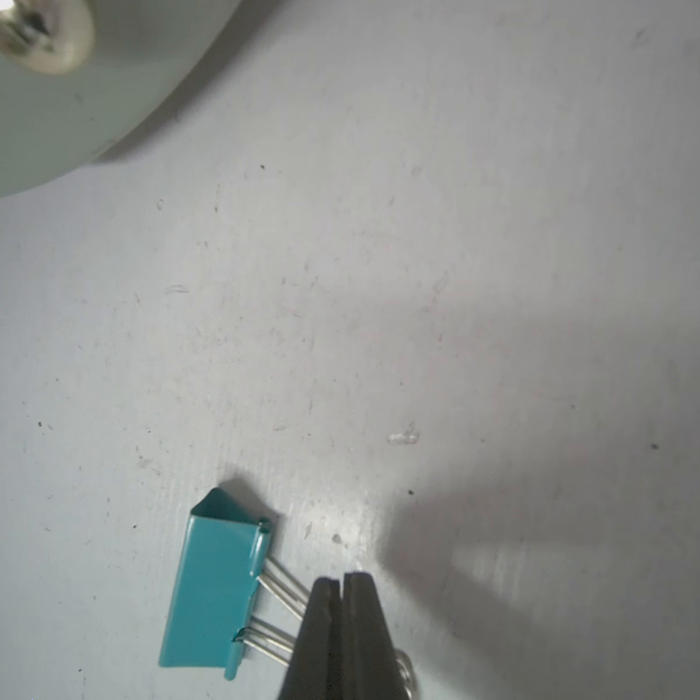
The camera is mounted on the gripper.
Operator: Teleop here, how wide is the teal clip so I can set the jaws?
Robot: 0.025 m.
Operator: Please estimate the real-world length of the teal clip, taking its longest visible dimension.
Robot: 0.050 m.
Operator: From where the camera stands, is the teal clip or the metal knob closer?
Robot: The metal knob.
